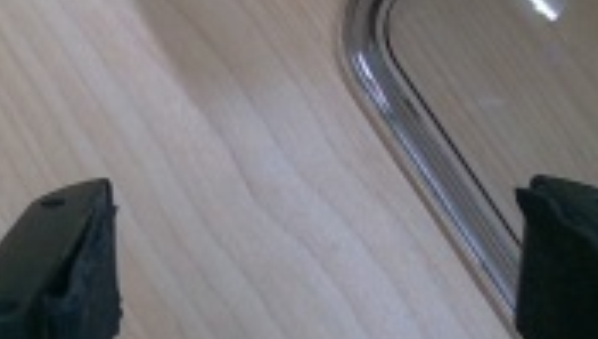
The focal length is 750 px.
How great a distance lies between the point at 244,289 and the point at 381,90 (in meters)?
0.070

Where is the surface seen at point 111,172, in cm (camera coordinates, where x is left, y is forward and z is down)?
(4.9, 18.9, 0.1)

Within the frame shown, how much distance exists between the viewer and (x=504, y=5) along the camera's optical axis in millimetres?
240

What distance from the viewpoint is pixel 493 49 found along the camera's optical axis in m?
0.234

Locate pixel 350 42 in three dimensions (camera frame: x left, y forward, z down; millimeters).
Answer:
(-15, 219, -37)

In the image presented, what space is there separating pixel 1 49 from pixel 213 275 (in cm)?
8.1

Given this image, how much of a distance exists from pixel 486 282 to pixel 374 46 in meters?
0.075

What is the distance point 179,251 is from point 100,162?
0.031 meters

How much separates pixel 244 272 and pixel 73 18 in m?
0.083

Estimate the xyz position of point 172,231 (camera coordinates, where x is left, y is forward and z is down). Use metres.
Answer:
(0.033, 0.189, 0.016)

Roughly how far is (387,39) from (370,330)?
0.084 metres

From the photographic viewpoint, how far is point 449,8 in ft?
0.764

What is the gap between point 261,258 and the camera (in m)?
0.194

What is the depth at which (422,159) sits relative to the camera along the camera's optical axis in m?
0.214

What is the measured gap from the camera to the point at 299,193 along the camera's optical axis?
7.97 inches

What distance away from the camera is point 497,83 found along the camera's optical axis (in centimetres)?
23.1

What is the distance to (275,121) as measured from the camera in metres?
0.207

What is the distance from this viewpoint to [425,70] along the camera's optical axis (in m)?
0.224
